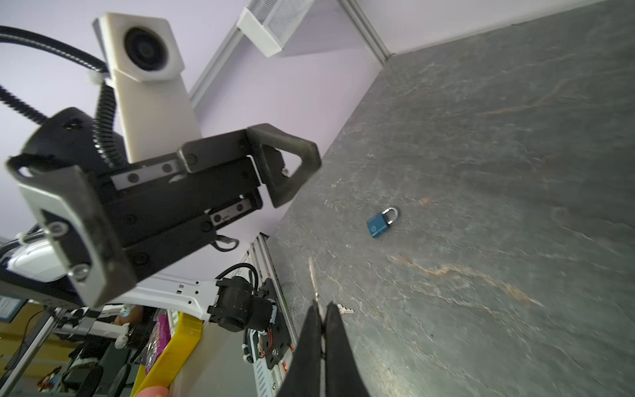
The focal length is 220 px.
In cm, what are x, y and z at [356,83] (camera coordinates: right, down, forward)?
(12.0, -34.7, 76.9)

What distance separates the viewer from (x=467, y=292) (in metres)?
0.28

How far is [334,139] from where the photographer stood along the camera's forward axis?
79.3 centimetres

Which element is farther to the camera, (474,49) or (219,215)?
(474,49)

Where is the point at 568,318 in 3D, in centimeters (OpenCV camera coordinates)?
(23.4, 11.3, 21.0)

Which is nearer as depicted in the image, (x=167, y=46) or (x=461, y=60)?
(x=167, y=46)

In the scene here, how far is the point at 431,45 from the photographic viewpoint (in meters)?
0.59

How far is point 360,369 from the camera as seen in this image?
1.072ft

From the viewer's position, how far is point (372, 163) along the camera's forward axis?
20.80 inches

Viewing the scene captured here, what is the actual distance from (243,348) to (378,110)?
668mm

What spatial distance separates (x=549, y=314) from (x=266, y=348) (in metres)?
0.47

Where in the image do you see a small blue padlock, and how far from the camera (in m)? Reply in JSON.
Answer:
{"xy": [381, 221], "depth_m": 0.411}

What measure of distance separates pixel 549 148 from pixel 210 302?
589 mm

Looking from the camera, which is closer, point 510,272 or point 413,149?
point 510,272

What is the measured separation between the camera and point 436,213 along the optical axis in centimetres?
35.4

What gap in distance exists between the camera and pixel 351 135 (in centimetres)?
66.8

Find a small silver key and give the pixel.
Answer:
(342, 309)

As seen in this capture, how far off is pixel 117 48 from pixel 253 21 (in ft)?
1.50

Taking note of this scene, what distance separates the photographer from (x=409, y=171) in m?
0.44
